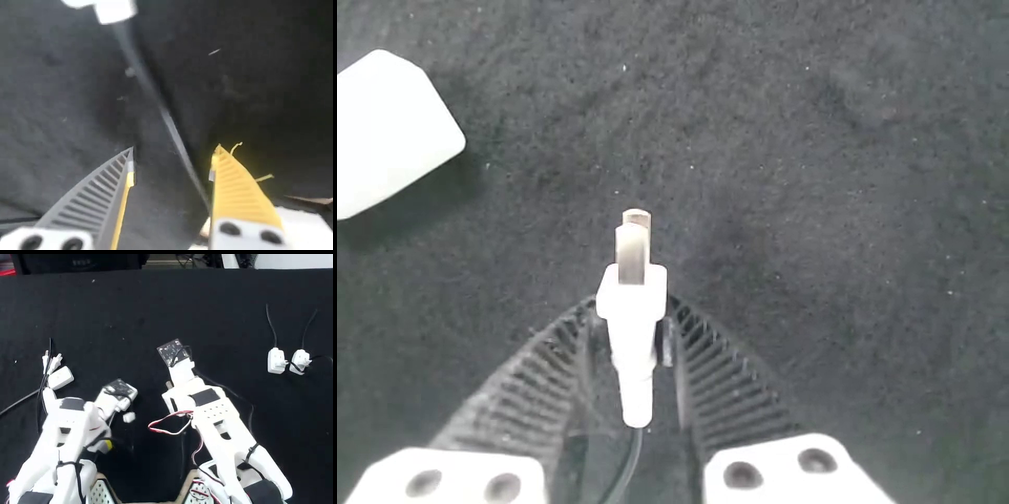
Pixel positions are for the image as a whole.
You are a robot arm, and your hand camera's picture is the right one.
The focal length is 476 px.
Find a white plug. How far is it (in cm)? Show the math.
Location: (633, 282)
Opposite edges: (605, 318), (661, 318)
Apparent span = 661 - 605 = 56 px
Actual span ≈ 1.4 cm
Depth = focal length * actual span / apparent span = 476 * 1.4 / 56 = 11.9 cm
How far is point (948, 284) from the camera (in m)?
0.158
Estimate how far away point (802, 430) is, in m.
0.084
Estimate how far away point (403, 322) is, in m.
0.154
